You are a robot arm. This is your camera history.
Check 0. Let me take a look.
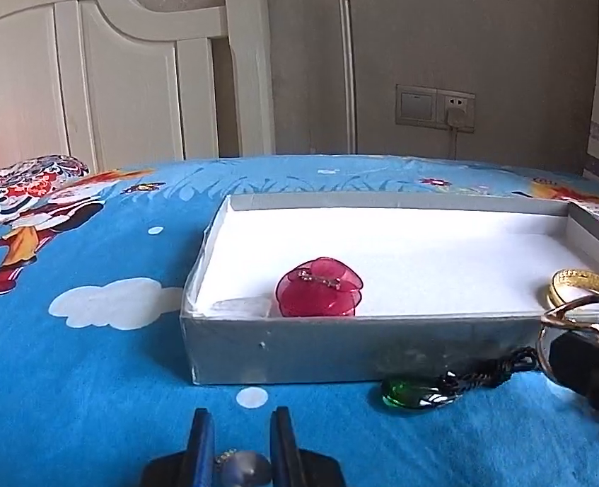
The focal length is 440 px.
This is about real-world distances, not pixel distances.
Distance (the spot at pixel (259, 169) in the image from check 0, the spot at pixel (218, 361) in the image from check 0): 39.0 cm
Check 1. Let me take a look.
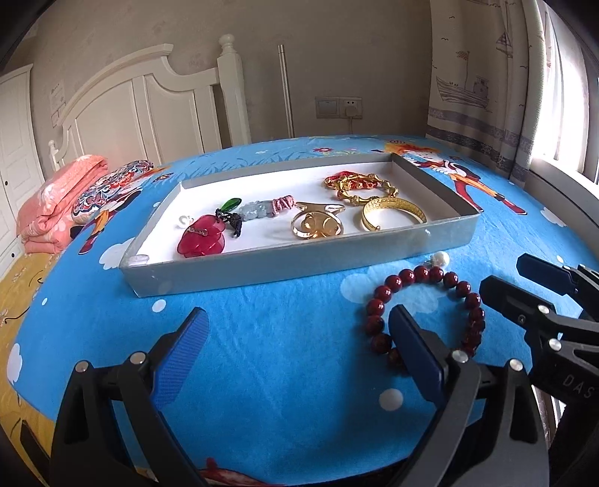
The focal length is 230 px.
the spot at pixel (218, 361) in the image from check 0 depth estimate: 16.8 cm
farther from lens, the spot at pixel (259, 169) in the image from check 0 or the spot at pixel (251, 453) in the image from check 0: the spot at pixel (259, 169) in the image from check 0
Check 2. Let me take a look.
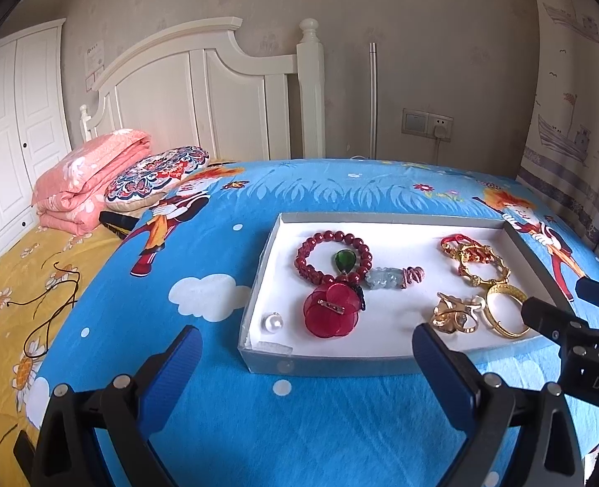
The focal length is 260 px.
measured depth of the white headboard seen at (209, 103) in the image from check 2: 85.5 cm
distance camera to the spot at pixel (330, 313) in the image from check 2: 17.7 cm
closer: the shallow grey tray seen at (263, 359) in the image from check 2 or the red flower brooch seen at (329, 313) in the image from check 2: the shallow grey tray
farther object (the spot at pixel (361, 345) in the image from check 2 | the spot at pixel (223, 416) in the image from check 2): the spot at pixel (361, 345) in the image from check 2
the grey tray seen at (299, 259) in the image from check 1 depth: 14.9 cm
